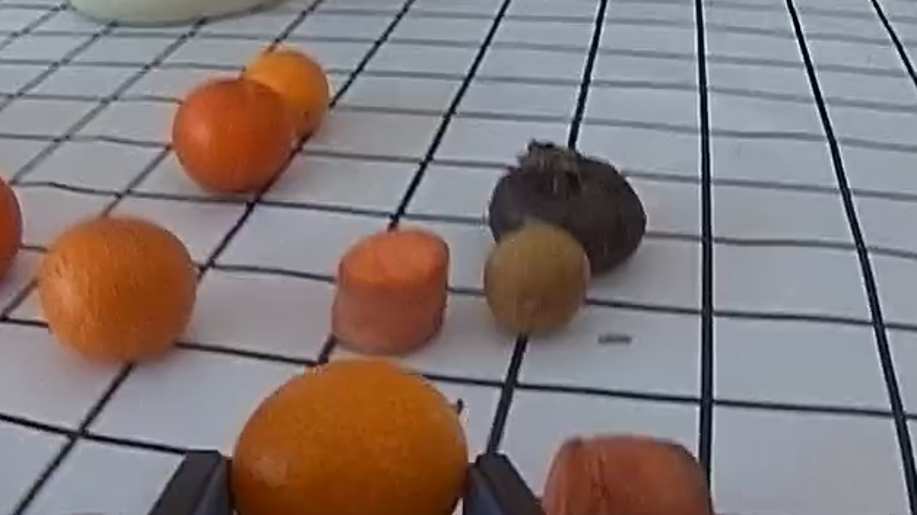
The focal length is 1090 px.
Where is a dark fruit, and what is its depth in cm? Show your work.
Location: (565, 188)
Opposite edges: (500, 180), (642, 233)
Size in pixels = √((642 - 500)² + (233 - 180)²) = 152 px
Physical size ≈ 4.2 cm
Distance = focal length · physical size / size in pixels = 1090 · 4.2 / 152 = 30.1 cm
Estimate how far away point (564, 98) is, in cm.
41.8
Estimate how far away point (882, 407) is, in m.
0.237
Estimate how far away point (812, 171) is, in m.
0.348
